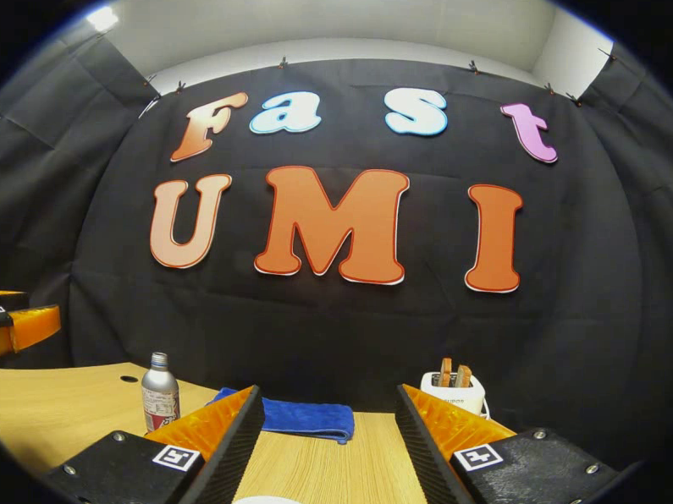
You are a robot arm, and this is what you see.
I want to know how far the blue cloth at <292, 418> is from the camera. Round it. 45 cm
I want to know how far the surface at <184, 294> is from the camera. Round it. 62 cm
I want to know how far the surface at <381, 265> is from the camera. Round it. 58 cm
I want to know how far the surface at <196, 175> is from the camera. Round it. 70 cm
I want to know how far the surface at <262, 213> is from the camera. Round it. 64 cm
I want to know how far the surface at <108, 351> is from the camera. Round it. 53 cm
